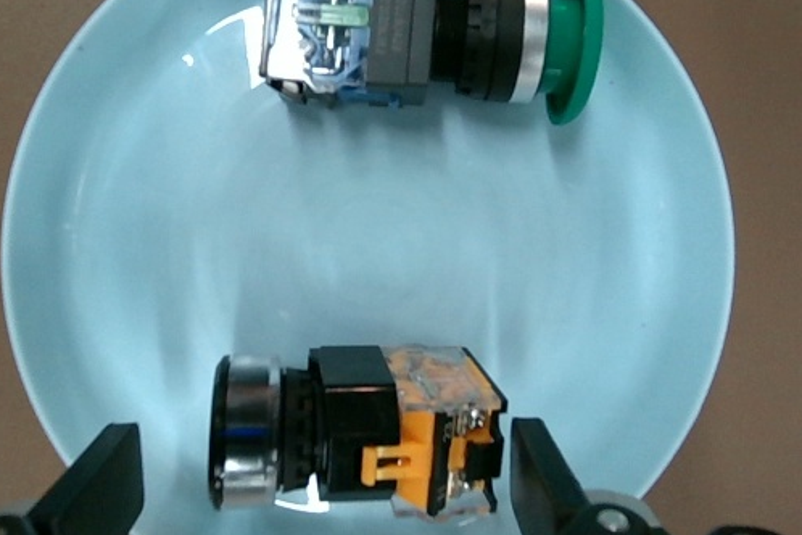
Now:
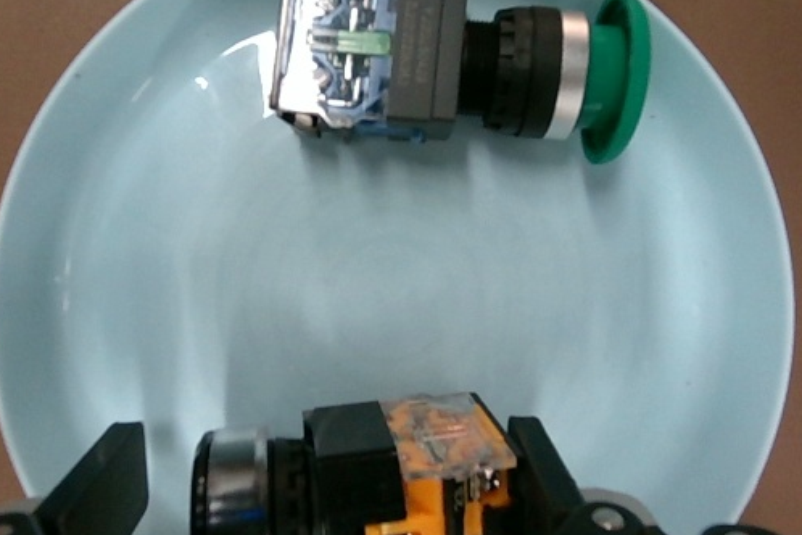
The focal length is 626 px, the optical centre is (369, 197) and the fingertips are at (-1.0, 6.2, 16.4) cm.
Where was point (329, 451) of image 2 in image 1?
[334, 382]
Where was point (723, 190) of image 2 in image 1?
[673, 149]
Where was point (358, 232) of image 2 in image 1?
[343, 191]
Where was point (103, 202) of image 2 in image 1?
[108, 166]
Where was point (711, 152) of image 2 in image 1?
[661, 114]
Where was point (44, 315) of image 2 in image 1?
[57, 266]
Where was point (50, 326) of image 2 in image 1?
[63, 280]
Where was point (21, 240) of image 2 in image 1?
[33, 203]
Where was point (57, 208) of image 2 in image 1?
[65, 172]
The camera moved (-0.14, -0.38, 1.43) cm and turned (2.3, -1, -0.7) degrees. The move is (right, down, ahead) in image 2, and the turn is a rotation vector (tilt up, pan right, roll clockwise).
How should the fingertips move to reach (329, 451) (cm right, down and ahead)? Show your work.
Match in image 1: (334, 382)
Lens distortion: small
Without the rotation = (334, 382) rotated by (-2.3, 1, 0.7) degrees = (342, 409)
Parallax in y = 409 - 451 = -42 px
Pixels from centre = 409 - 197 = 212 px
Depth = (focal length · move down - pixels from centre · move ahead) / parallax = (626 · (-0.38) - 212 · 1.43) / (-42) = (-237.88 - 303.16) / (-42) = -541.04 / (-42) = 12.9 cm
Right of the camera = (x - centre x) · depth / focal length = (329 - 369) · 12.9 / 626 = -0.8 cm
Down from the camera = (y - centre y) · depth / focal length = (451 - 197) · 12.9 / 626 = 5.2 cm
Offset = (right, down, depth) - fingertips = (-0.8, 5.2, 12.9) - (-1.0, 6.2, 16.4) = (0.2, -1.0, -3.5) cm
Between the fingers? maybe
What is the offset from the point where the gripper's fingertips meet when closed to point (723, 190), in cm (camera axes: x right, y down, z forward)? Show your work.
Match in image 1: (673, 149)
Lens distortion: small
Without the rotation = (673, 149) rotated by (-2.3, 1, 0.7) degrees = (686, 178)
Parallax in x = 686 - 723 = -37 px
Pixels from centre = 686 - 369 = 317 px
Depth = (focal length · move right - pixels from centre · move ahead) / parallax = (626 · (-0.14) - 317 · 1.43) / (-37) = (-87.64 - 453.31) / (-37) = -540.95 / (-37) = 14.6 cm
Right of the camera ≈ 8.4 cm
Down from the camera ≈ -0.1 cm
Offset = (right, down, depth) - fingertips = (8.4, -0.1, 14.6) - (-1.0, 6.2, 16.4) = (9.4, -6.3, -1.8) cm
Between the fingers? no
